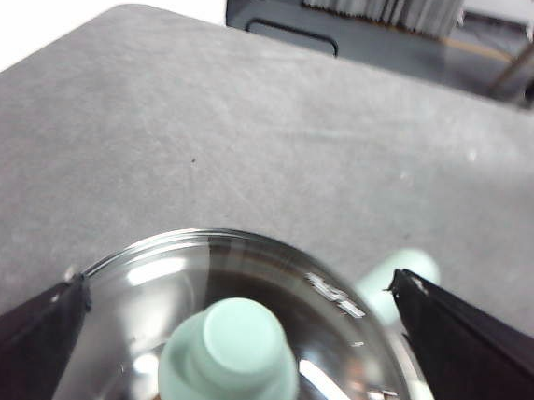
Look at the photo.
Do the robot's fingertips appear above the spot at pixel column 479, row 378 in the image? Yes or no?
Yes
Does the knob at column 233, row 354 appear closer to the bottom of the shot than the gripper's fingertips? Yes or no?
Yes
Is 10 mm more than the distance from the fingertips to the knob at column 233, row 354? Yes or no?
No
